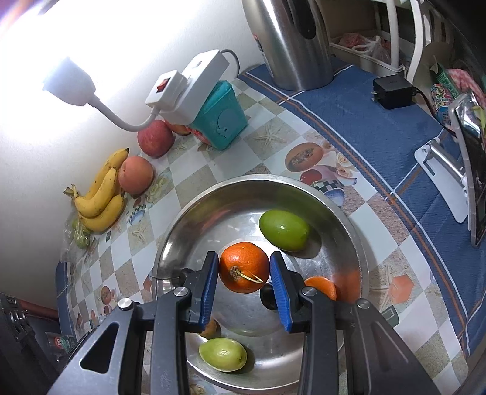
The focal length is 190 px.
Question: In this wrist-camera image, is the orange mandarin farther from the camera than the green fruit near (284,229) or closer to it?
Options: farther | closer
Answer: closer

Question: Is the width of the green fruit near (284,229) shorter than 0.02m?
Options: Yes | No
Answer: No

